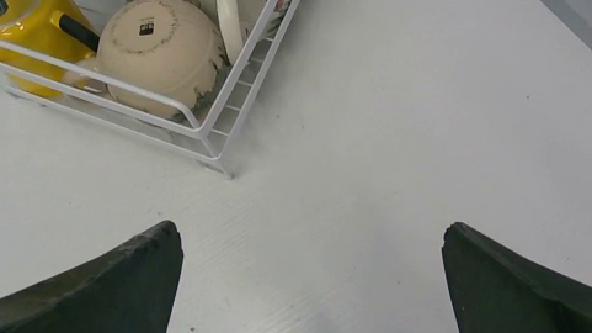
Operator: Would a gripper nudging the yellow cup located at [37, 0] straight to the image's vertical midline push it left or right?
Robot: Right.
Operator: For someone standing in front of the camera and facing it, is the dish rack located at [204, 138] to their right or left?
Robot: Right.
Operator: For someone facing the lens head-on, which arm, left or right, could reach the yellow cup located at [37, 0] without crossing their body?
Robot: Right.
